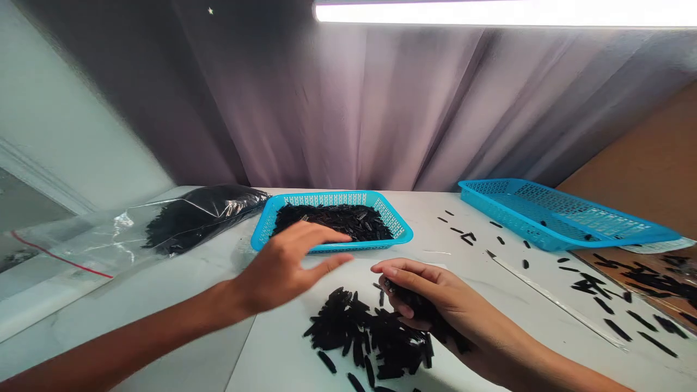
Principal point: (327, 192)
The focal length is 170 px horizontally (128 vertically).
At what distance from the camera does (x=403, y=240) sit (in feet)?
0.984

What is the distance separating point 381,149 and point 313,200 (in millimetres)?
273

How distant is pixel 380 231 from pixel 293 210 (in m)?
0.208

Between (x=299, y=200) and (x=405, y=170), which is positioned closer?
(x=299, y=200)

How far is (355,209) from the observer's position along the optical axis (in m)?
0.422

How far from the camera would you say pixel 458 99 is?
368 millimetres

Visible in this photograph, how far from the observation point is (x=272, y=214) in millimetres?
381

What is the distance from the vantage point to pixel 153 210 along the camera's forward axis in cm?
38.0

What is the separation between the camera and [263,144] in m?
0.507

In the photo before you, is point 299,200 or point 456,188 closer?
point 299,200

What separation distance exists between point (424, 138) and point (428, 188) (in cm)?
21.7

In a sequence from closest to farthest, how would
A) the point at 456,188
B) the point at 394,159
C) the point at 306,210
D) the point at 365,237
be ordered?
the point at 365,237, the point at 306,210, the point at 394,159, the point at 456,188

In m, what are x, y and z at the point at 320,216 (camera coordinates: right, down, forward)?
(-0.016, 0.072, 0.376)

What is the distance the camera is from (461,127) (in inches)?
15.72

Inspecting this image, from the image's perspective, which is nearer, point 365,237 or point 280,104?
point 365,237

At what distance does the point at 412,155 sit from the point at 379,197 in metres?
0.180

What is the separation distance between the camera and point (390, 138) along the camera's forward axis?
441 millimetres

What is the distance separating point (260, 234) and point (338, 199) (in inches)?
8.46

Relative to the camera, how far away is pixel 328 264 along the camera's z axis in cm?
17.9

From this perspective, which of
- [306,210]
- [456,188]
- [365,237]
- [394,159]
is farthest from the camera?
[456,188]

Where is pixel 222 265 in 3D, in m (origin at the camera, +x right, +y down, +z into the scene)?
(-0.189, 0.174, 0.306)

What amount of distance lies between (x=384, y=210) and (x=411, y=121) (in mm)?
280

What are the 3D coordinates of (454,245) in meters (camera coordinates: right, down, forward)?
(0.253, 0.142, 0.340)
